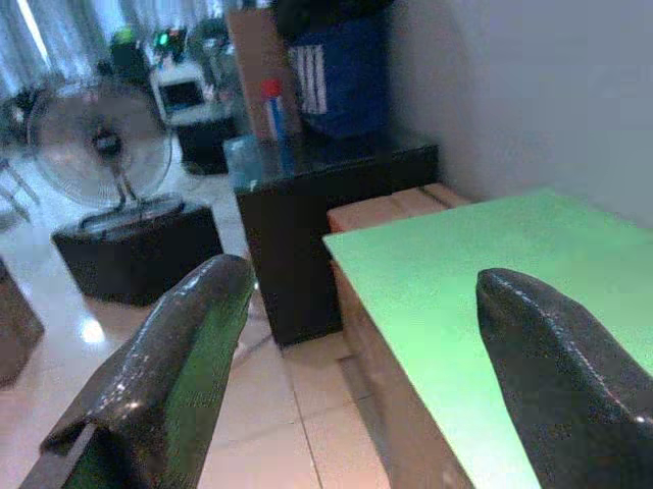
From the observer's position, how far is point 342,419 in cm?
92.9

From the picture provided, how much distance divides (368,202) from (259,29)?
1.811 ft

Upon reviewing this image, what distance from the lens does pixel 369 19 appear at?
1032 mm

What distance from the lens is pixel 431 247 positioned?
0.597 m

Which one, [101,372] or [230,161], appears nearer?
[101,372]

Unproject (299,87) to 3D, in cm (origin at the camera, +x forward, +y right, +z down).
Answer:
(112.2, -8.6, -43.7)

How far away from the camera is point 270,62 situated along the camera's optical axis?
1.114 metres

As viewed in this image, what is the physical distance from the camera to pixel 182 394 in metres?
0.067

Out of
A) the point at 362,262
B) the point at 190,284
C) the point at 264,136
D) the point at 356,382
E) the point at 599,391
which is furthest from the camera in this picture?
the point at 264,136

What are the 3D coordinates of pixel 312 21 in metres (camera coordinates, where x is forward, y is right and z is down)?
(0.986, -0.044, -0.543)

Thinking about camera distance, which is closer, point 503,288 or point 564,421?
point 564,421

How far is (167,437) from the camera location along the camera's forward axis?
0.064m

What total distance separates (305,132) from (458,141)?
47.8 cm

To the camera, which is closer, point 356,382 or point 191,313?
point 191,313

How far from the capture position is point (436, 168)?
1.015 metres

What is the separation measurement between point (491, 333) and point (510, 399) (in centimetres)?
1.5

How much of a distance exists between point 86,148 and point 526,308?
4.687ft

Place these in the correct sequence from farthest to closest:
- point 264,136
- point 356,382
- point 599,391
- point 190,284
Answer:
1. point 264,136
2. point 356,382
3. point 190,284
4. point 599,391

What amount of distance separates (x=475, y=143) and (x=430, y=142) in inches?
6.21

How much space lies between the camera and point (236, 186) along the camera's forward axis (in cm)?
90.7

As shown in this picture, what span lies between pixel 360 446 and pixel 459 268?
1.715ft

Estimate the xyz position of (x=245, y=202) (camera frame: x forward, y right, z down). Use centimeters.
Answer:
(90.1, -18.6, -9.8)

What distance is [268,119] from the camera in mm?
1172
